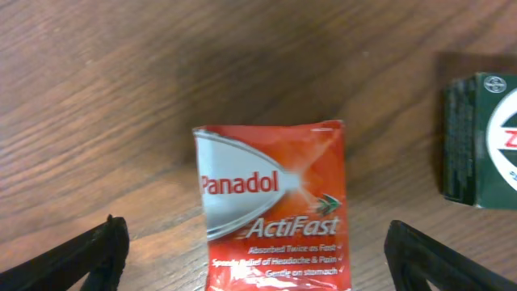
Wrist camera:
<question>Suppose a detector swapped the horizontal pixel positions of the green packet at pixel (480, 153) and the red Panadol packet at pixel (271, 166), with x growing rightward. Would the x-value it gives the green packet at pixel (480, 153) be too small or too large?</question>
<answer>too small</answer>
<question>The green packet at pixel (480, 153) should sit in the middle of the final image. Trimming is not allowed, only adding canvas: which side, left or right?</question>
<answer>right</answer>
